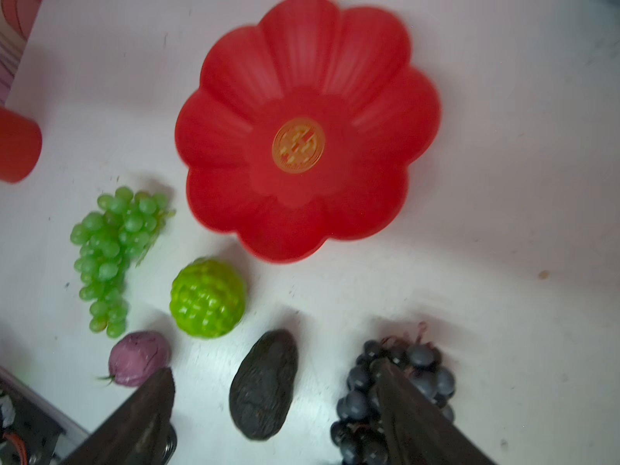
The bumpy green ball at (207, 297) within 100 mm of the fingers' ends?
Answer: No
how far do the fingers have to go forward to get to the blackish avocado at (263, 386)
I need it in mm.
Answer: The blackish avocado at (263, 386): 83 mm.
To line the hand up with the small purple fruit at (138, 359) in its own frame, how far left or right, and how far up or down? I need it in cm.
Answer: It's 14.7 cm to the left and 14.2 cm down.
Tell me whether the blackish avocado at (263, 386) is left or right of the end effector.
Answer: left
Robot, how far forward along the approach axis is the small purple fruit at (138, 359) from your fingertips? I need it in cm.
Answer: Approx. 12.2 cm.
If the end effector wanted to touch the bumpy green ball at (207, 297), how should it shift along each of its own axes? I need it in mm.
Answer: The TCP reaches the bumpy green ball at (207, 297) after a tool-frame translation of 69 mm to the left, 72 mm down and 129 mm forward.
